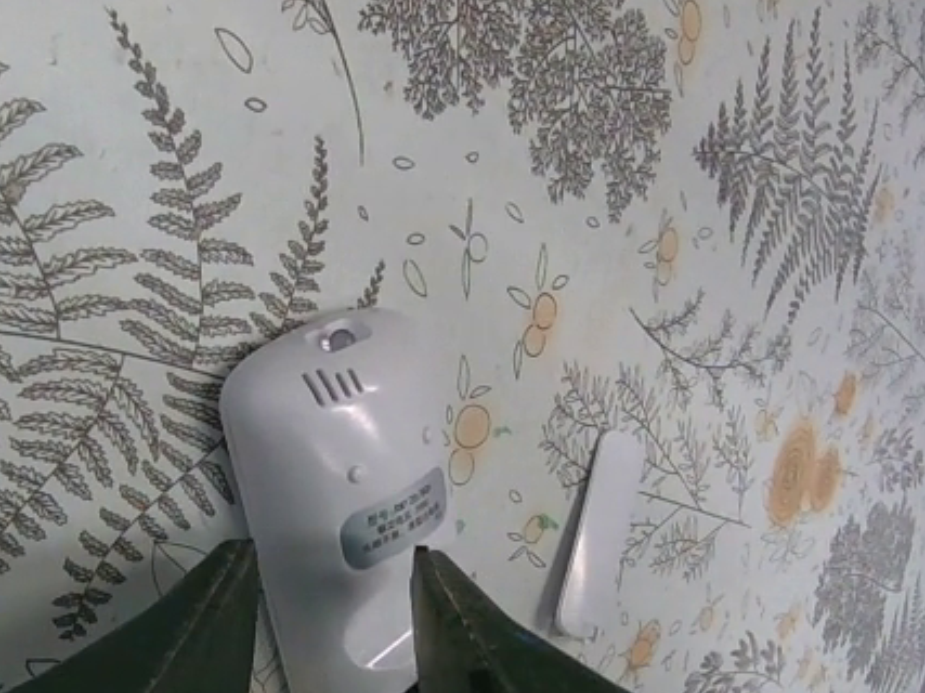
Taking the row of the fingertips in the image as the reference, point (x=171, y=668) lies below it.
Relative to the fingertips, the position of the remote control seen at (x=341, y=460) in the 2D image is higher.
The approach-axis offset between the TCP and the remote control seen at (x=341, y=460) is 14 millimeters.
